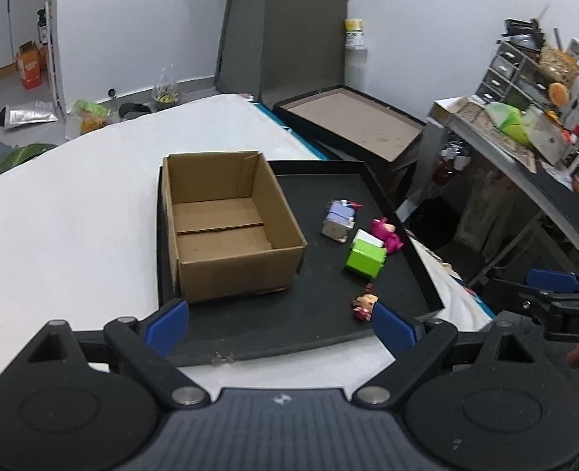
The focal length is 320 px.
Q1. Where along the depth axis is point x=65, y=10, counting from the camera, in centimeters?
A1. ~86 cm

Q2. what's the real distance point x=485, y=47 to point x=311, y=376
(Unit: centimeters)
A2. ~98 cm

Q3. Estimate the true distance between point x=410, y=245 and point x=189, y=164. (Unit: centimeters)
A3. ~40 cm

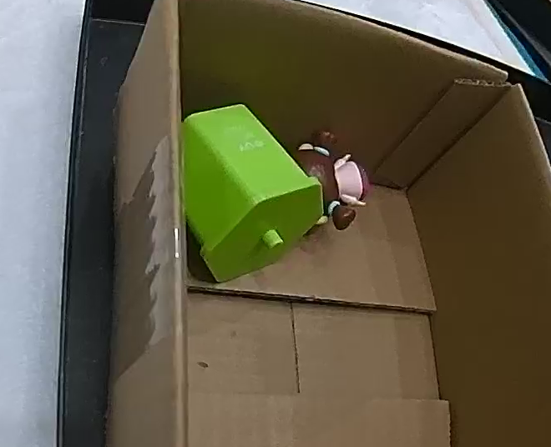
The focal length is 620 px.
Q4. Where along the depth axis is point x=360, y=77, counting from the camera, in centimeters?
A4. ~26 cm

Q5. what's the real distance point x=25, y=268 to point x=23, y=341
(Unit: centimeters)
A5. ~3 cm

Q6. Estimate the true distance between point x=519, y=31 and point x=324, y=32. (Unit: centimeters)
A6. ~41 cm

